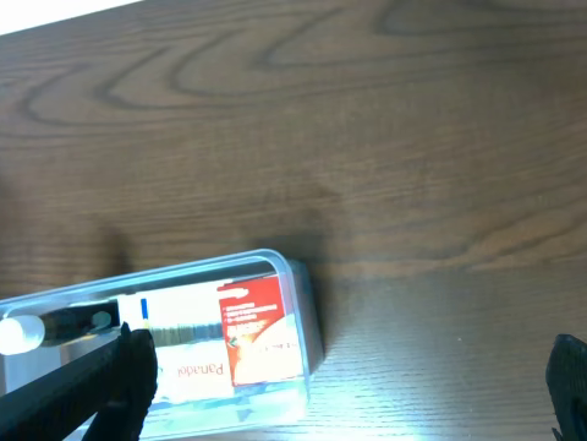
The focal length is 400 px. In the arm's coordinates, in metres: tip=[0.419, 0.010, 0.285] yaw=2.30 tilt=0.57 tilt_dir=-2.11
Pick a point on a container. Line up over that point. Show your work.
Container: pixel (261, 403)
Spot straight below the gripper: (409, 288)
Offset right in the picture ≈ -0.128 m
Offset up in the picture ≈ -0.100 m
Picture right, in the arm's axes = (cos(yaw), sin(yaw)) = (cos(2.30), sin(2.30)) = (-0.666, 0.746)
Picture up, in the arm's axes = (-sin(yaw), cos(yaw)) = (-0.746, -0.666)
Move = offset right · picture right + offset up · picture up = -0.128 · (-0.666, 0.746) + (-0.100) · (-0.746, -0.666) = (0.160, -0.029) m
Target = tip + move = (0.419, 0.010) + (0.160, -0.029) = (0.579, -0.019) m
Length of the move = √(0.160² + (-0.029)²) = 0.163 m
Lined up before moving (within 0.02 m)? 0.163 ≥ 0.02, so no
